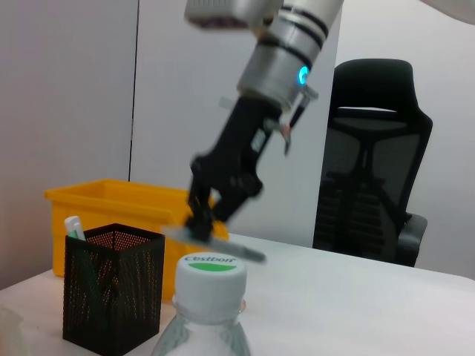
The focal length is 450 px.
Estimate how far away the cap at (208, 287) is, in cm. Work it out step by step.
True size ≈ 3.0 cm
Opposite edges: (175, 284), (244, 291)
Apparent size = √((244 - 175)² + (291 - 284)²) = 69 px
Distance = focal length · true size / apparent size = 450 · 3.0 / 69 = 19.6 cm
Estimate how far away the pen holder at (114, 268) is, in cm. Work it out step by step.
True size ≈ 9.6 cm
Opposite edges: (65, 287), (161, 292)
Apparent size = √((161 - 65)² + (292 - 287)²) = 96 px
Distance = focal length · true size / apparent size = 450 · 9.6 / 96 = 45.0 cm
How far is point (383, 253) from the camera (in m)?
1.679
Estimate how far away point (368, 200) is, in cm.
172.9
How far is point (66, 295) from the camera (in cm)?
45.6
